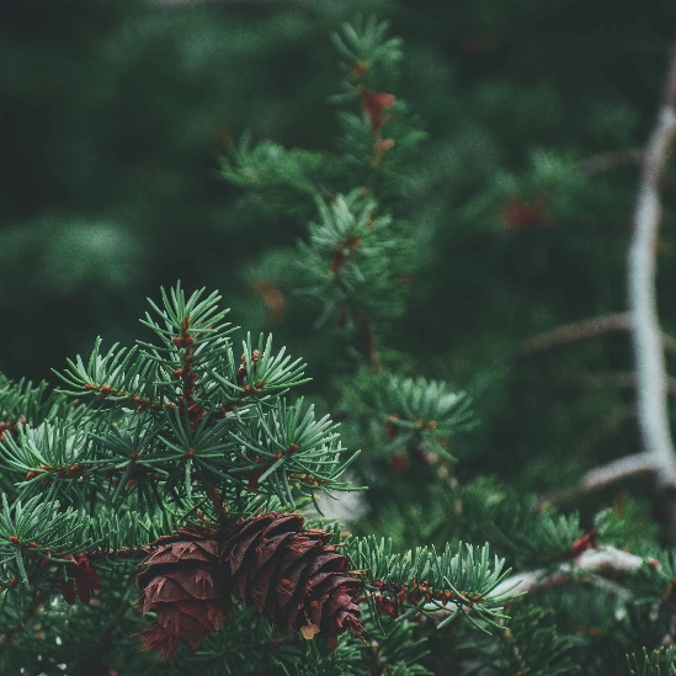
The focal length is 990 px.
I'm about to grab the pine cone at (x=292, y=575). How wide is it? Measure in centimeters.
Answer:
3.3
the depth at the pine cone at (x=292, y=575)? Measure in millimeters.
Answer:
316
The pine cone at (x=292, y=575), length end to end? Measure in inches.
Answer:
2.1
